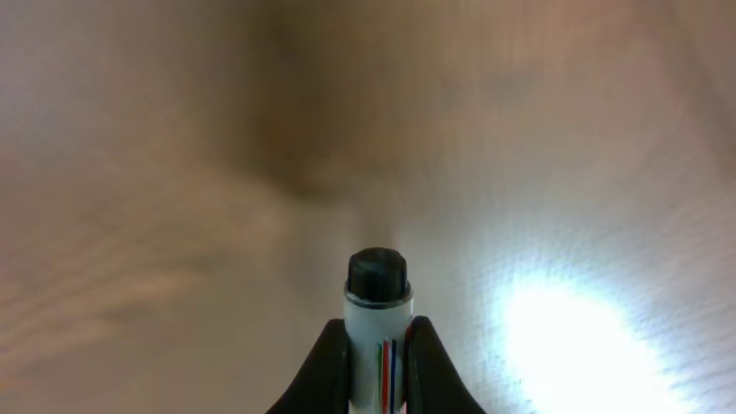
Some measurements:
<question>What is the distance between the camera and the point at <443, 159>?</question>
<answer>Close to 16.0 cm.</answer>
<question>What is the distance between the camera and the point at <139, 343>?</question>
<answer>Close to 19.6 cm.</answer>
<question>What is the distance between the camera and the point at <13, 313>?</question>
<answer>Close to 20.3 cm.</answer>
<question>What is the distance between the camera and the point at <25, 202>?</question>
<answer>Close to 19.0 cm.</answer>
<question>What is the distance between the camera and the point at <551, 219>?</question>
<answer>Close to 15.9 cm.</answer>
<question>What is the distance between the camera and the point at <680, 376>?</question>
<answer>Close to 16.3 cm.</answer>
